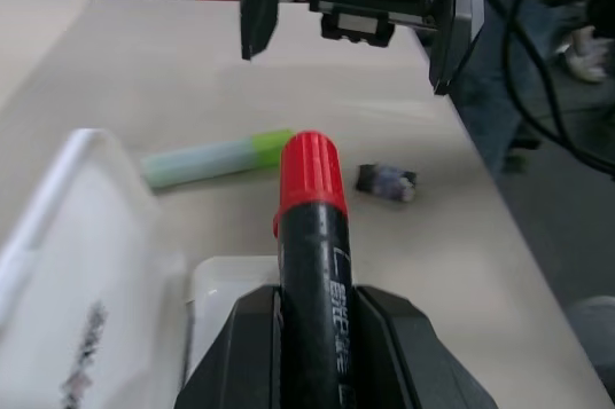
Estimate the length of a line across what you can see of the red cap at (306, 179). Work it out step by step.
True size ≈ 1.6 cm
Edge pixels: (280, 184), (339, 175)
Size in pixels = √((339 - 280)² + (184 - 175)²) = 60 px
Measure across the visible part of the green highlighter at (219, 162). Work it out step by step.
True size ≈ 2.1 cm
Edge pixels: (216, 143), (222, 175)
Size in pixels = √((222 - 216)² + (175 - 143)²) = 33 px
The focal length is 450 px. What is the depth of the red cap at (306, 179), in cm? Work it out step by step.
Depth = focal length × true size / size in pixels = 450 × 1.6 / 60 = 12.0 cm
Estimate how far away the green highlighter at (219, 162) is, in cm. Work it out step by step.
Depth = focal length × true size / size in pixels = 450 × 2.1 / 33 = 28.6 cm
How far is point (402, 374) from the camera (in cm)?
6.6
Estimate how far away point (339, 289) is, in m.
0.092
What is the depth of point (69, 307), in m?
0.140
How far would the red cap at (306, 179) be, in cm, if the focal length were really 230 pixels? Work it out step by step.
Depth = focal length × true size / size in pixels = 230 × 1.6 / 60 = 6.1 cm
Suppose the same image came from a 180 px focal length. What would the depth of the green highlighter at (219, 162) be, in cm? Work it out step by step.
Depth = focal length × true size / size in pixels = 180 × 2.1 / 33 = 11.5 cm
